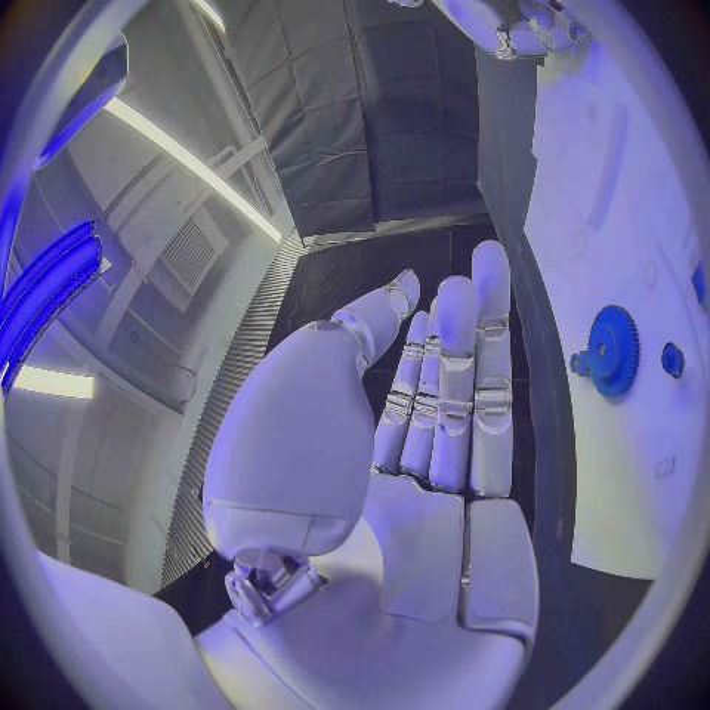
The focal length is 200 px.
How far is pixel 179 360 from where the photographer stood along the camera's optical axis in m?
1.33

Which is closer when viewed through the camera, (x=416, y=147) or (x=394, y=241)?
(x=416, y=147)

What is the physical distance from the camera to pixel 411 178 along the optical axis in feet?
3.06

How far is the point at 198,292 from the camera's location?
4.844 feet

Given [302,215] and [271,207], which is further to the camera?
[271,207]

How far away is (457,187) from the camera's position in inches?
35.07

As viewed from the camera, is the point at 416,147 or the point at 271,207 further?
the point at 271,207

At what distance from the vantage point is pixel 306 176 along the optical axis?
3.290 feet

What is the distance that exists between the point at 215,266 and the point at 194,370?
86.4 centimetres

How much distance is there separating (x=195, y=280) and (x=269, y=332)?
1.01 metres

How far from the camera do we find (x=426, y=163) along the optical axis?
2.773 ft

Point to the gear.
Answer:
(611, 351)

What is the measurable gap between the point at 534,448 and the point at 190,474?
172.3 cm

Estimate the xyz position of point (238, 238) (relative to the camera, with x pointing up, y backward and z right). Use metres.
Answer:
(1.004, -1.786, -1.273)

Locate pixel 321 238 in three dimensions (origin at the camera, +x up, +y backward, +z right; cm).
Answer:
(72.6, -143.8, -28.4)

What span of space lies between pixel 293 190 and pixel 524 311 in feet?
4.34

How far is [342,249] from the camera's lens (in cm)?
127.1

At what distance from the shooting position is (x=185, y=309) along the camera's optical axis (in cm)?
136.3
